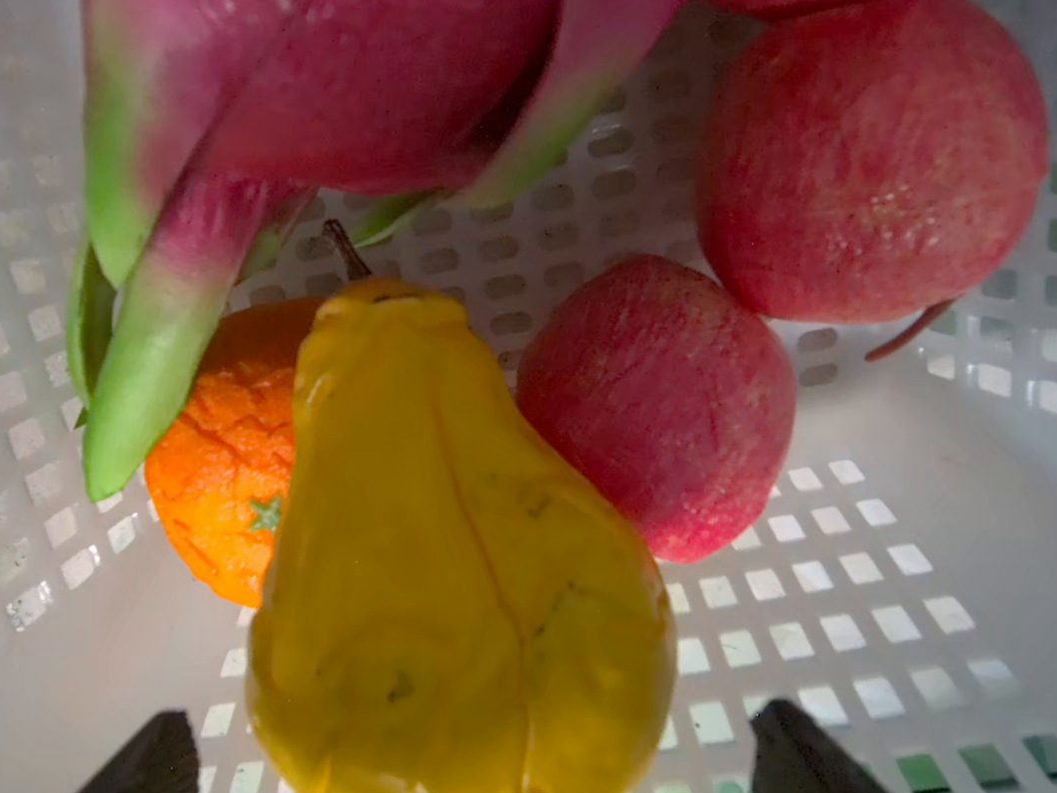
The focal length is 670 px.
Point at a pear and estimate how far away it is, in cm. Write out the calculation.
Pixel: (454, 611)
Opposite edges: (252, 723), (576, 471)
Apparent size = sqrt((576 - 252)^2 + (723 - 471)^2) = 410 px
Physical size ≈ 5.8 cm
Distance = focal length * physical size / apparent size = 670 * 5.8 / 410 = 9.5 cm
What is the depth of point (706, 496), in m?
0.13
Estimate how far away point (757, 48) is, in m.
0.12
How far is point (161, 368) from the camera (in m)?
0.13
